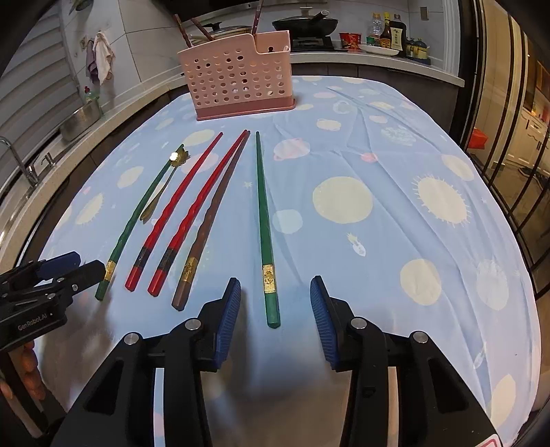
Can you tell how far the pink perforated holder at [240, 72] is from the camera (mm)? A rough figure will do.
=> The z-distance from the camera to the pink perforated holder at [240, 72] is 264mm.
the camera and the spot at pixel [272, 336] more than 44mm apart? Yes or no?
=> Yes
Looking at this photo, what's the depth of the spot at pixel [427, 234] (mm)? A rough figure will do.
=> The camera is separated from the spot at pixel [427, 234] by 137mm.
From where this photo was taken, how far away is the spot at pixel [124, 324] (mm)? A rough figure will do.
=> The spot at pixel [124, 324] sits 120mm from the camera.
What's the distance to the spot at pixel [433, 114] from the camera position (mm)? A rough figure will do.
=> The spot at pixel [433, 114] appears at a camera distance of 658mm.
